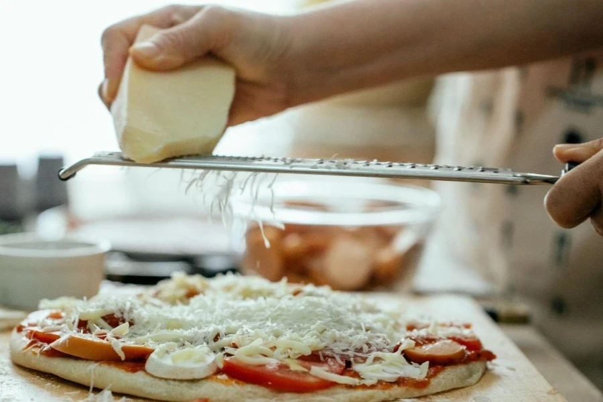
Roughly how long would you say the tomato slice at (282, 374) is?
A) 6.0 centimetres B) 9.5 centimetres C) 15.1 centimetres
A
Tell me the width of the white cheese wedge at (171, 108) in the real world.
A) 7.7 centimetres B) 13.9 centimetres
A
Depth to the tomato slice at (282, 374), please.
A) 24.9 centimetres B) 49.1 centimetres
B
Estimate the real-world distance between the metal grater at (316, 168) and the tomato slice at (282, 374).
A) 23.2 centimetres B) 11.1 centimetres
B
